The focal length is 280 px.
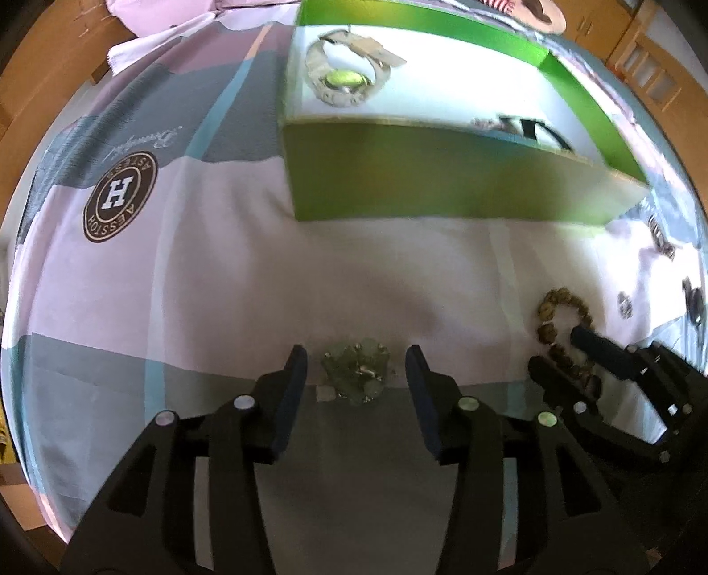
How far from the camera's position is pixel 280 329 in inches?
5.17

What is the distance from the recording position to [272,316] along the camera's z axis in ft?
0.43

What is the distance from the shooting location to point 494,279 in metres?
0.15

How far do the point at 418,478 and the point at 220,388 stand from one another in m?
0.11

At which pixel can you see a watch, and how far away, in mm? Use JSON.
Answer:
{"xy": [341, 81], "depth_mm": 164}

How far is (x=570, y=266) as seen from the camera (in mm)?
158

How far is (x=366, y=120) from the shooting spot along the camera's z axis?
0.271ft

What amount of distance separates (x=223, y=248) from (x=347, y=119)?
9.8cm

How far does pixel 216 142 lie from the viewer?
160 millimetres

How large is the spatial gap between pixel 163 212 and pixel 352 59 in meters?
0.22

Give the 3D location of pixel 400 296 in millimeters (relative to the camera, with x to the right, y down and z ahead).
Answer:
(24, 5, 141)

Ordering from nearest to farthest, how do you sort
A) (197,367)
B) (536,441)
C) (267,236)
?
1. (536,441)
2. (197,367)
3. (267,236)

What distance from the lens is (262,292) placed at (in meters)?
0.14

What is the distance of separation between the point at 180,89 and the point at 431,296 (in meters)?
0.30

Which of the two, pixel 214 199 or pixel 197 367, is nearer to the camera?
pixel 197 367

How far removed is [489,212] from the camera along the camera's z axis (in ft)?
0.50

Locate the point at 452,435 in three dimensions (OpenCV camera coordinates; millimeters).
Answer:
(28, 42, 67)

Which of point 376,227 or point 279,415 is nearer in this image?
point 279,415
